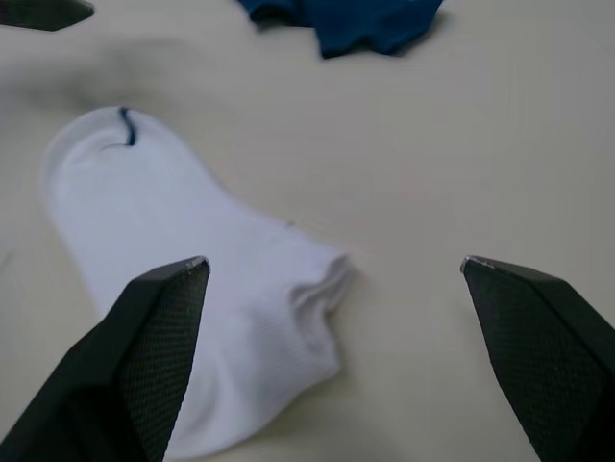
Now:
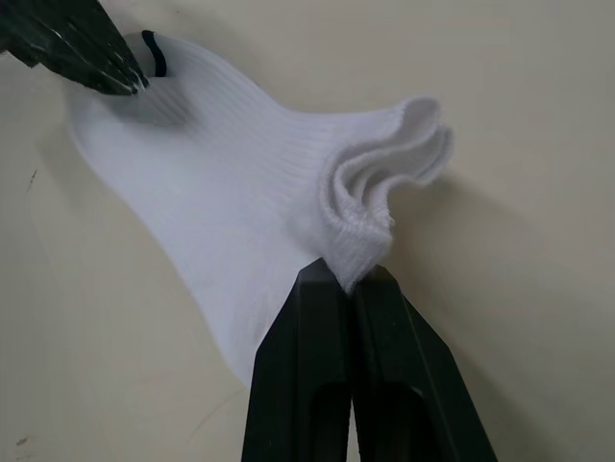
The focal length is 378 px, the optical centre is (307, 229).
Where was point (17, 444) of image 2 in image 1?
out of view
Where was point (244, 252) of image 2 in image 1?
[233, 344]
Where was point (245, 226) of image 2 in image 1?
[233, 319]
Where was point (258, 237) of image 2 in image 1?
[246, 330]
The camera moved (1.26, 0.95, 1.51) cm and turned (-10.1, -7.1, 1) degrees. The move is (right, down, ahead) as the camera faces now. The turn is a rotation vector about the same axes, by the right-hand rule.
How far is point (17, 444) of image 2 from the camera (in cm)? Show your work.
Match in image 1: out of view, so can't triangulate
Depth by eye ≈ 14.3 cm
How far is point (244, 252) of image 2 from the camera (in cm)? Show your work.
Match in image 1: (233, 344)
Lens distortion: small
Corrected for the turn = (233, 344) rotated by (10.1, 7.1, -1) degrees = (284, 274)
Parallax in x = 284 - 244 = 40 px
Pixels from centre = 284 - 307 = -23 px
Depth = (focal length * move right - pixels from centre * move ahead) / parallax = (378 * 1.26 - (-23) * 1.51) / 40 = (476.28 - (-34.73)) / 40 = 511.01 / 40 = 12.8 cm
